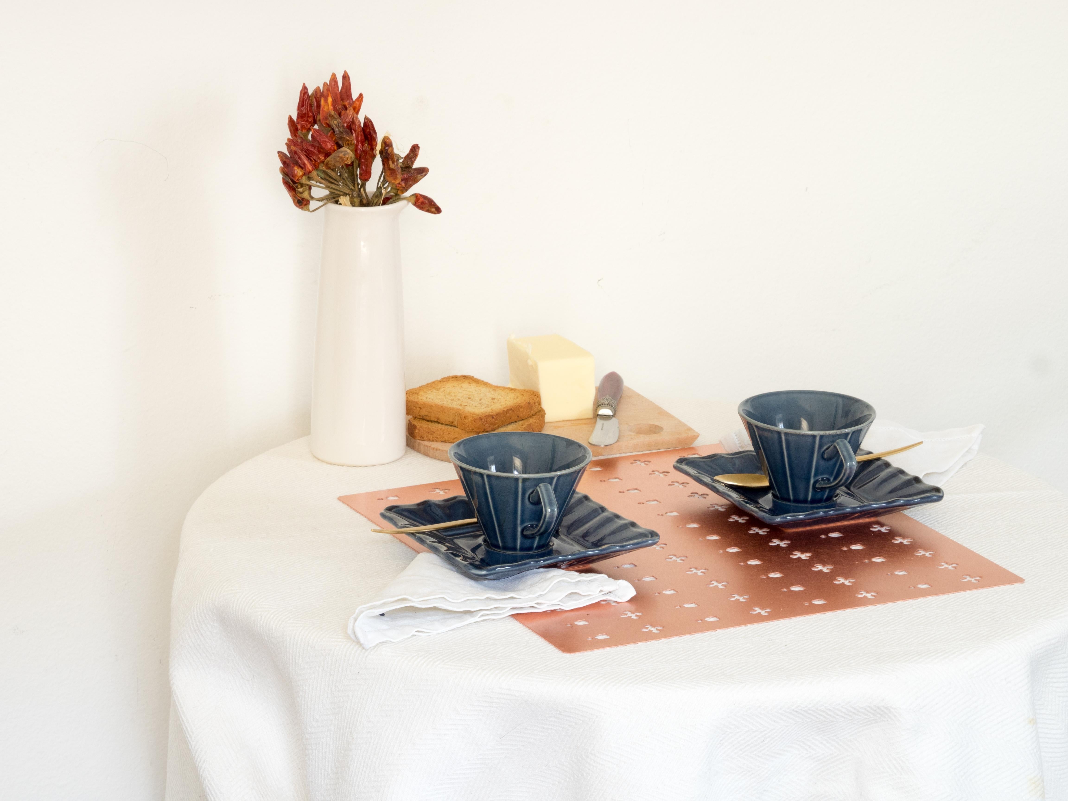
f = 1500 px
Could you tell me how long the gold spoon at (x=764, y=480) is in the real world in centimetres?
13.8
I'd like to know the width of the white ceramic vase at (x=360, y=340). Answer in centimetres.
6.2
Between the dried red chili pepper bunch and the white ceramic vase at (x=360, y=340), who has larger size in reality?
white ceramic vase
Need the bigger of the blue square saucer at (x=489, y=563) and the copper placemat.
copper placemat
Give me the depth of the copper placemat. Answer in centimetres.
91.1
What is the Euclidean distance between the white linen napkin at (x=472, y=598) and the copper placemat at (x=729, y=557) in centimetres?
17.3
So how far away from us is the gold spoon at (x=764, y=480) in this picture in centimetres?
98.5
